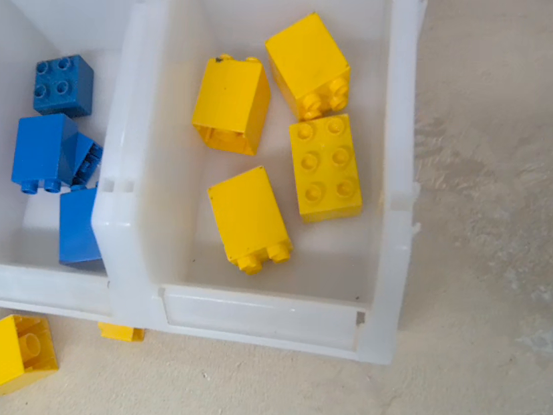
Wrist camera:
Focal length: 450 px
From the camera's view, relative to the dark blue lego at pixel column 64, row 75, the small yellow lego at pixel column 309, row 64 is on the right.
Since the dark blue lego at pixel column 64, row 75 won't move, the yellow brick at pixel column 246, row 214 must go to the left in the image to meet it.
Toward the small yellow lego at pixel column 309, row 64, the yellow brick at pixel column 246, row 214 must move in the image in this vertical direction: up.
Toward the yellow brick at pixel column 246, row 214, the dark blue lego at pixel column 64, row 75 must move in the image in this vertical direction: down.
